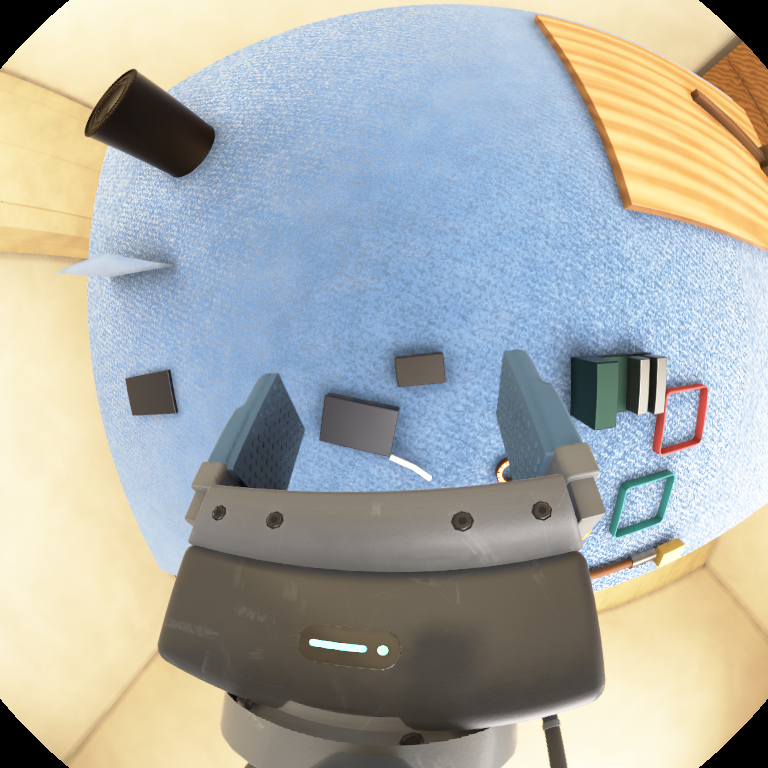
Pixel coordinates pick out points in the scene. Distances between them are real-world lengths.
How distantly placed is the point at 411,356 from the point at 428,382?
0.113 ft

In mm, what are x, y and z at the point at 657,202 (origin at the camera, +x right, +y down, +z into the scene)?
(382, -254, 236)

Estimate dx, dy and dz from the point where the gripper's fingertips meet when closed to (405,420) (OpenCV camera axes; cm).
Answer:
(2.2, 3.9, 22.8)

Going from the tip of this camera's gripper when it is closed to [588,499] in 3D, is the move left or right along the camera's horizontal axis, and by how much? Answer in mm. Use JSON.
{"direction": "right", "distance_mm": 48}

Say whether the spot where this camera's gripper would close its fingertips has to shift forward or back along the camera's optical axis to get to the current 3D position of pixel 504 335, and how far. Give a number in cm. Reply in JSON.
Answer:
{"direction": "forward", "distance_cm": 19.5}

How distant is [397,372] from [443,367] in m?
0.051

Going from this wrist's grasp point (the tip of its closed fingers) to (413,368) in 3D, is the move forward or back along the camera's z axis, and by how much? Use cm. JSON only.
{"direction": "forward", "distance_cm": 19.8}

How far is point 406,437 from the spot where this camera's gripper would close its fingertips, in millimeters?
240

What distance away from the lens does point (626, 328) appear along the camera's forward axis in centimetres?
29.9

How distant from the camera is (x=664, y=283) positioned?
0.904 ft

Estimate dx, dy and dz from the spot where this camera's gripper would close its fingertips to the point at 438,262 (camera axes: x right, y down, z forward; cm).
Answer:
(5.9, -14.5, 19.0)

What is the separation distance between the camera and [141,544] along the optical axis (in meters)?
1.298

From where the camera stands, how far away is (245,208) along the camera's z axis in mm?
337

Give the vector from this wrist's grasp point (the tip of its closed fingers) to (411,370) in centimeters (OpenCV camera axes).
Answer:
(2.7, -2.0, 19.8)

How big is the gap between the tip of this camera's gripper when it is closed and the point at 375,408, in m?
0.213

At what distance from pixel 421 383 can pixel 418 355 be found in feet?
0.103

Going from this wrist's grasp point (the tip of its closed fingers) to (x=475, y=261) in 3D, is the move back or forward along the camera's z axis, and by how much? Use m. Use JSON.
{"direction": "forward", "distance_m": 0.184}

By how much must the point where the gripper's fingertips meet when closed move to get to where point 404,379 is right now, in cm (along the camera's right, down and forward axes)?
(1.9, -1.0, 20.1)

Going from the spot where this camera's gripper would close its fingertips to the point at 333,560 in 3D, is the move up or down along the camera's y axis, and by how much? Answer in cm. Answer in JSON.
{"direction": "down", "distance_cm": 3.2}

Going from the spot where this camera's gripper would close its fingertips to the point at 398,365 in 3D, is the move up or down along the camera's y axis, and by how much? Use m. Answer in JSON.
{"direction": "up", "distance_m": 0.025}
